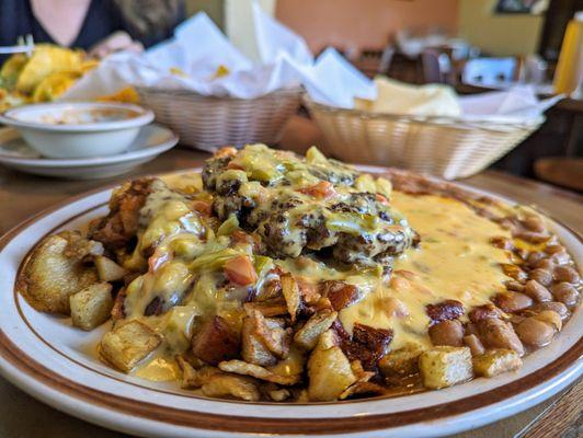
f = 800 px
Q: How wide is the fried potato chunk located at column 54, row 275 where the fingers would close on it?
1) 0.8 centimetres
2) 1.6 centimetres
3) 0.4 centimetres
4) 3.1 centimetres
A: 4)
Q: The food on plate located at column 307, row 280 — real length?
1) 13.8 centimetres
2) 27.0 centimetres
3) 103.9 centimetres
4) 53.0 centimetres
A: 2)
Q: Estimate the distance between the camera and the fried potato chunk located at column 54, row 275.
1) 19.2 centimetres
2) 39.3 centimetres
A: 2)
